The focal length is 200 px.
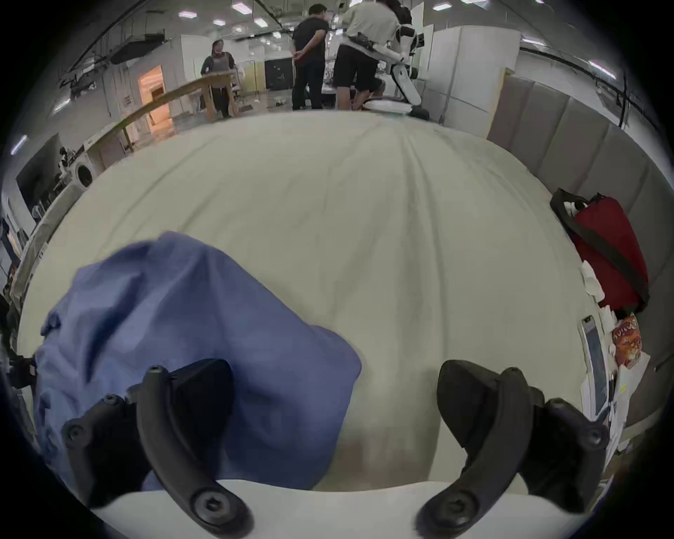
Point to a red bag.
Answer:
(609, 255)

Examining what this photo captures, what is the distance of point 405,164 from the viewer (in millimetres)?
255

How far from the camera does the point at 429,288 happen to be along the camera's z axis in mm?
132

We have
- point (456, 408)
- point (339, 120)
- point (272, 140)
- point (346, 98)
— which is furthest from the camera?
point (346, 98)

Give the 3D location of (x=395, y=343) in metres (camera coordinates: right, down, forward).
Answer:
(0.034, 0.043, 0.109)

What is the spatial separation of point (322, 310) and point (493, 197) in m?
0.302

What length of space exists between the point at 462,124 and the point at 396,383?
2963 mm

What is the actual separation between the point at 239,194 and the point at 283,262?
117 millimetres

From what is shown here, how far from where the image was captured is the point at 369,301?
125 mm

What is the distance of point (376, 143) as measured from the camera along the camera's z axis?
30.7 centimetres

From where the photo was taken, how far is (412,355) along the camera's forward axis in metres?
0.105

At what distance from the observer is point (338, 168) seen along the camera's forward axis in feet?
0.762

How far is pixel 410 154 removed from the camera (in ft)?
0.933

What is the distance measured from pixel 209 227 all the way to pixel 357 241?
13.8 cm

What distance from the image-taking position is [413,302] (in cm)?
12.6

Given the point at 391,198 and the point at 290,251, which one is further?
the point at 391,198

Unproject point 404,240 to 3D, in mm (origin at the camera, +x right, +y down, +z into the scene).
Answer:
(56, -24, 159)

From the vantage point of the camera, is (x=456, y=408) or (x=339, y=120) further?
(x=339, y=120)
